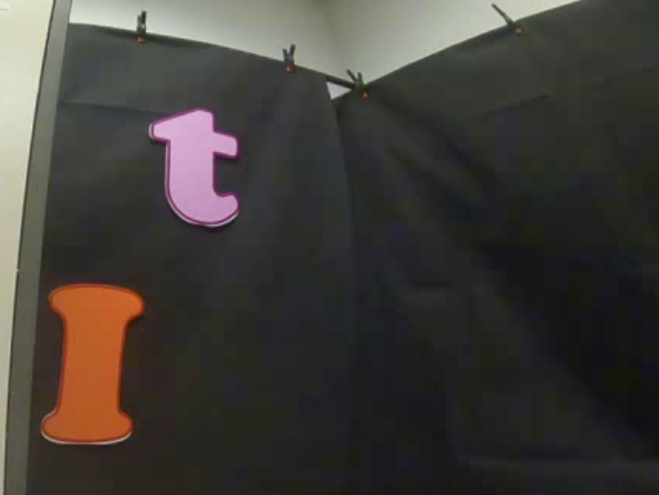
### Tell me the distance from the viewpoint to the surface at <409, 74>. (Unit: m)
It's roughly 1.174 meters from the lens.

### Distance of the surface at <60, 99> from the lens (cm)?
The depth is 86.3 centimeters.

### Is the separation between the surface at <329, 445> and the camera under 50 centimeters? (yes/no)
No

